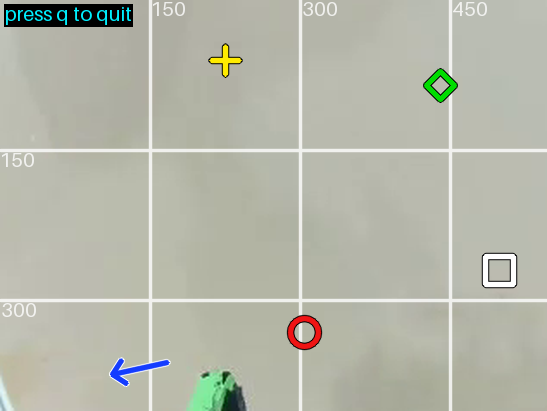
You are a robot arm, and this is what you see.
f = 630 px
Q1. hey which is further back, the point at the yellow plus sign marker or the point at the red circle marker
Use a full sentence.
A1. Of the point at the yellow plus sign marker and the point at the red circle marker, the one with the larger depth is the point at the yellow plus sign marker.

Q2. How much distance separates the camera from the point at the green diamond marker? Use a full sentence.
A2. The depth of the point at the green diamond marker is 49 centimeters.

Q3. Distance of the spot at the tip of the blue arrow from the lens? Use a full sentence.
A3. From the viewpoint of this photo, the spot at the tip of the blue arrow is 46 centimeters away.

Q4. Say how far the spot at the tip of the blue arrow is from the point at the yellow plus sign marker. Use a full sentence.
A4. The segment joining the spot at the tip of the blue arrow and the point at the yellow plus sign marker has a length of 27 centimeters.

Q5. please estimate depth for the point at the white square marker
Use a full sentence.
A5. The point at the white square marker sits 43 centimeters from the camera.

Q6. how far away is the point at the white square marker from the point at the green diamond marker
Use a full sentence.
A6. As the crow flies, the point at the green diamond marker to the point at the white square marker is 16 centimeters.

